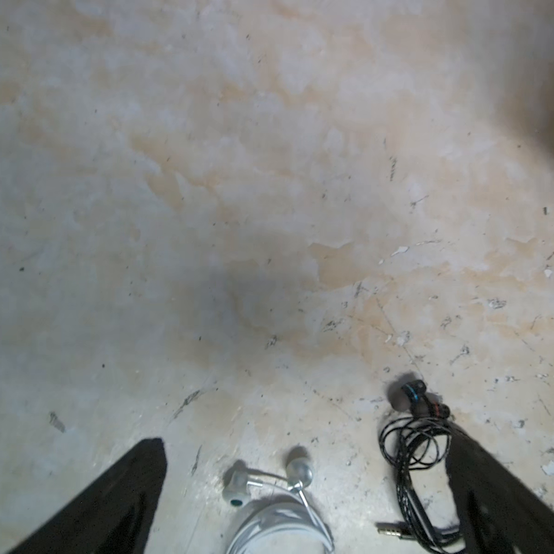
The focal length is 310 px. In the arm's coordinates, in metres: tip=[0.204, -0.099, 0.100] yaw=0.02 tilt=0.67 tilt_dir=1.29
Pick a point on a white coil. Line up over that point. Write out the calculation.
White coil: at (282, 519)
Spot straight below the gripper: (277, 397)
Error right in the image ≈ 0.004 m
Error up in the image ≈ -0.060 m
Image right, in the arm's axes = (cos(yaw), sin(yaw)) = (cos(0.02), sin(0.02)) = (1.000, 0.020)
Image up, in the arm's axes = (-sin(yaw), cos(yaw)) = (-0.020, 1.000)
Move = error right × image right + error up × image up = 0.004 × (1.000, 0.020) + (-0.060) × (-0.020, 1.000) = (0.005, -0.060) m
New position = tip + move = (0.204, -0.099) + (0.005, -0.060) = (0.209, -0.159) m
Length of the move = √(0.005² + (-0.060)²) = 0.060 m
Lined up before the move (within 0.02 m)? 0.060 ≥ 0.02, so no
